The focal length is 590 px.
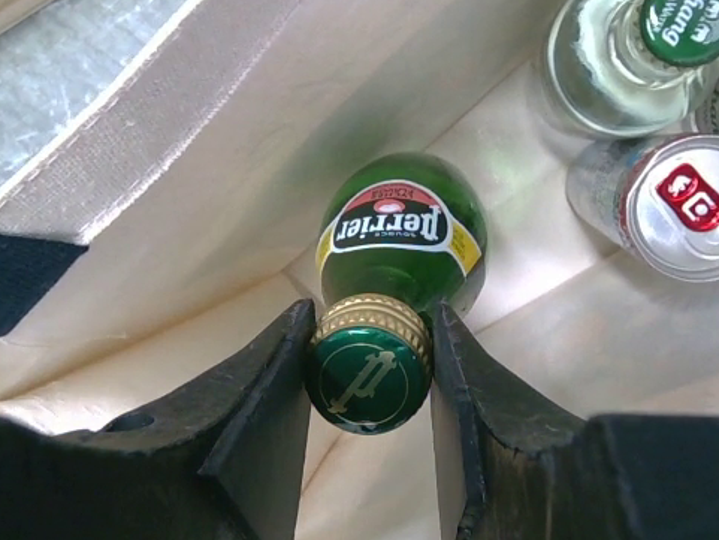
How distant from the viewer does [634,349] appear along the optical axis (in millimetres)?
248

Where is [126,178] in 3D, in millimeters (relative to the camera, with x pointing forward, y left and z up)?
(126, 49, 19)

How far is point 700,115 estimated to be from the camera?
274mm

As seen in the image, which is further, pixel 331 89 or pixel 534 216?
pixel 534 216

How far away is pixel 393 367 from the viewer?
0.099 m

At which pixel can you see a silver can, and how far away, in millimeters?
(686,199), 196 millimeters

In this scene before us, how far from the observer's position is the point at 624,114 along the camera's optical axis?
207 mm

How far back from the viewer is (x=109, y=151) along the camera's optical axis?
0.386ft

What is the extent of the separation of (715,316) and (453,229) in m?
0.126

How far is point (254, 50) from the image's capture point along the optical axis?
0.383ft

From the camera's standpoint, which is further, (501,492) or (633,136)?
(633,136)

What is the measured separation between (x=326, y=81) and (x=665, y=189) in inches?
4.94

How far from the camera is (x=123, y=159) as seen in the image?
12.1cm

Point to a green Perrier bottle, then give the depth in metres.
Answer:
(404, 223), 0.172 metres

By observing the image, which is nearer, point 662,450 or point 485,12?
point 662,450

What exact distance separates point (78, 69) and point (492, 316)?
0.301 metres

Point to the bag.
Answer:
[278, 78]

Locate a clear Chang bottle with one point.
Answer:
(636, 42)

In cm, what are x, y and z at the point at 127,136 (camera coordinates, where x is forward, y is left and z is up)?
(11.6, 4.5, 2.6)

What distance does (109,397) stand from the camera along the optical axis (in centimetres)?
20.6

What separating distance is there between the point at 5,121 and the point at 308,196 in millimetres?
264
